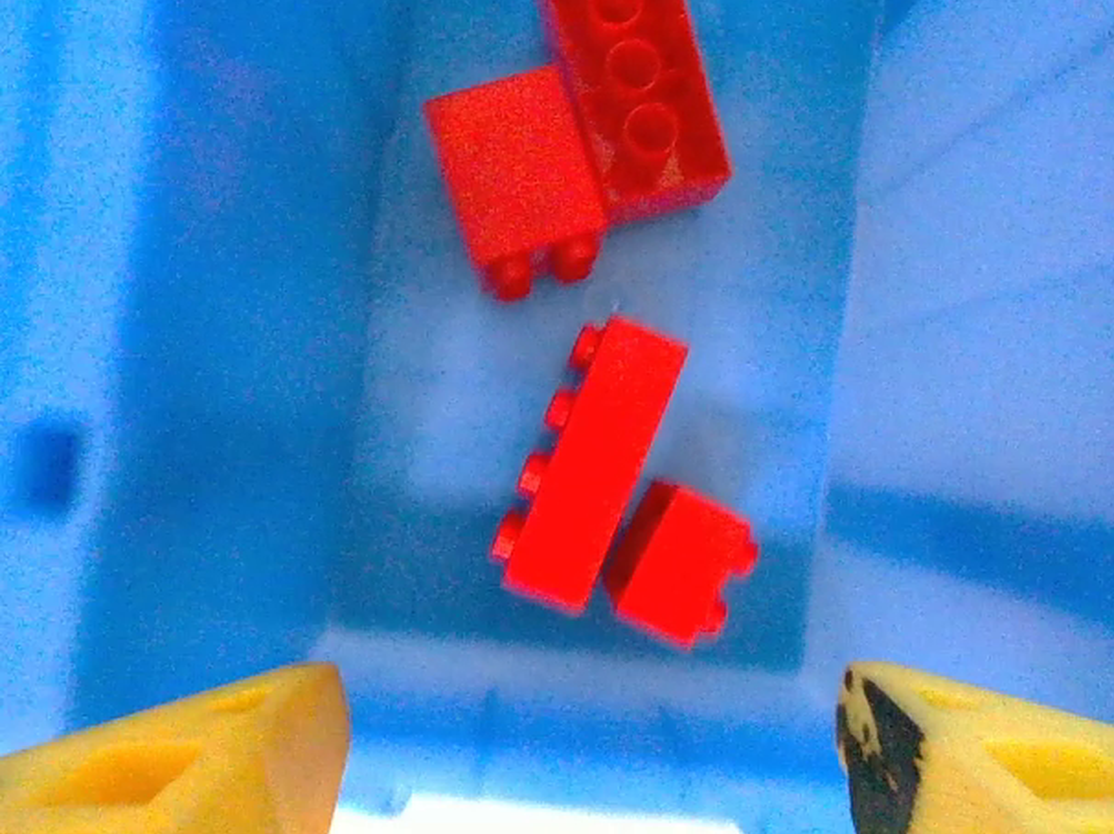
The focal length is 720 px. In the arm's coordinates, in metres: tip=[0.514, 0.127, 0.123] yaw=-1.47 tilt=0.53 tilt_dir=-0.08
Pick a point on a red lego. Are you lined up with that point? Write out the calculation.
Red lego: at (578, 485)
Going straight down, the gripper lands at: (558, 606)
Offset right in the picture ≈ 0.005 m
Offset up in the picture ≈ 0.027 m
Picture right, in the arm's axes = (cos(yaw), sin(yaw)) = (cos(-1.47), sin(-1.47)) = (0.101, -0.995)
Picture up, in the arm's axes = (-sin(yaw), cos(yaw)) = (0.995, 0.101)
Move = offset right * picture right + offset up * picture up = 0.005 * (0.101, -0.995) + 0.027 * (0.995, 0.101) = (0.027, -0.002) m
Target = tip + move = (0.514, 0.127) + (0.027, -0.002) = (0.541, 0.125) m
Length of the move = sqrt(0.027^2 + (-0.002)^2) = 0.027 m
Lined up (within 0.02 m)? 0.027 >= 0.02, so no
